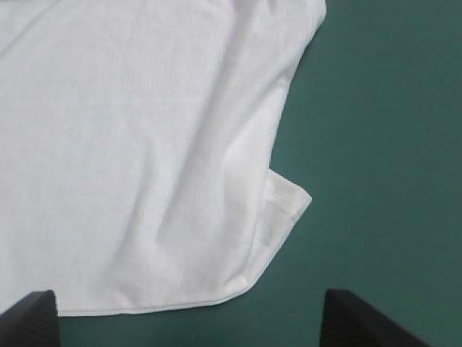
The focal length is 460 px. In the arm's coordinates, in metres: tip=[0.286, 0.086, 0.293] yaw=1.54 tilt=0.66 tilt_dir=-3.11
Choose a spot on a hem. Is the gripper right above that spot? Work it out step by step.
Hem: at (137, 306)
Where the gripper would land: (194, 336)
Offset right in the picture ≈ -0.041 m
Offset up in the picture ≈ 0.020 m
Picture right, in the arm's axes = (cos(yaw), sin(yaw)) = (cos(1.54), sin(1.54)) = (0.031, 1.000)
Picture up, in the arm's axes = (-sin(yaw), cos(yaw)) = (-1.000, 0.031)
Move = offset right × picture right + offset up × picture up = -0.041 × (0.031, 1.000) + 0.020 × (-1.000, 0.031) = (-0.021, -0.040) m
New position = tip + move = (0.286, 0.086) + (-0.021, -0.040) = (0.265, 0.046) m
Length of the move = √((-0.021)² + (-0.040)²) = 0.045 m
Lined up (within 0.02 m)? 0.045 ≥ 0.02, so no
